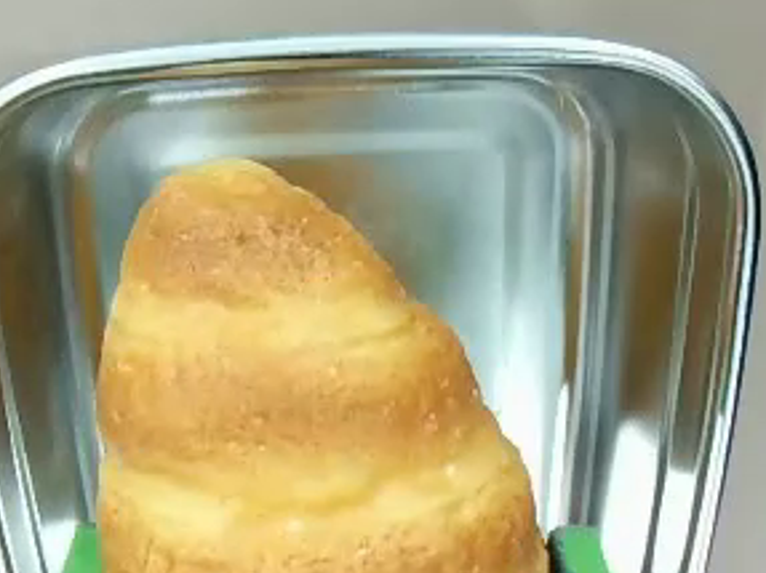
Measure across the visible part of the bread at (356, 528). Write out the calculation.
Actual size ~ 5.3 cm
Edge pixels: (102, 554), (532, 511)
Size in pixels = sqrt((532 - 102)**2 + (554 - 511)**2) = 432 px
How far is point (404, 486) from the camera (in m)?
0.107
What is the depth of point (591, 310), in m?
0.196
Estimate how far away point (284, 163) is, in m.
0.189
